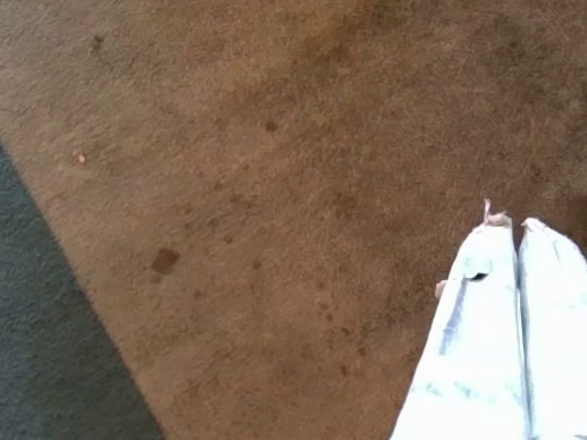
1. Quick one: depth of the point at <15, 330>?
64.0 cm
2. Which is nearest the camera out of the point at <147, 7> and the point at <535, 174>?
the point at <535, 174>
3. Camera-to-point at <100, 180> range?
63.9 cm
